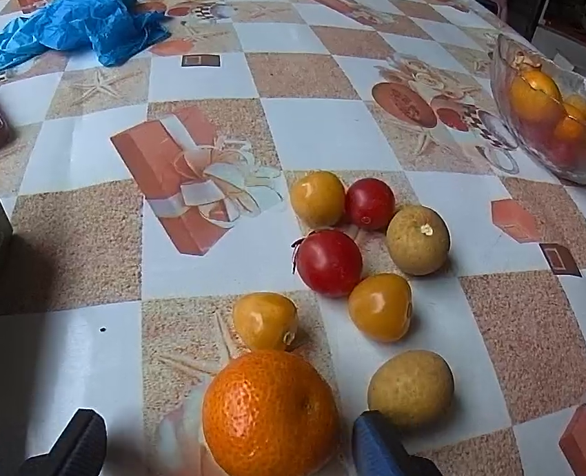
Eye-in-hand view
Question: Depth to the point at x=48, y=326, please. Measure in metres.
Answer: 0.130 m

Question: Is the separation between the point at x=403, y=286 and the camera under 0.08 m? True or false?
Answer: false

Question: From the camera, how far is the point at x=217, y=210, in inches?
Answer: 6.9 in

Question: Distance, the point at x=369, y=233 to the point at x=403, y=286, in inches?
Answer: 1.8 in

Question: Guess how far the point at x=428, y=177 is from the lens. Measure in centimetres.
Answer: 21.2 cm

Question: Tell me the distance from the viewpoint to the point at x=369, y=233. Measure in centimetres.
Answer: 18.0 cm

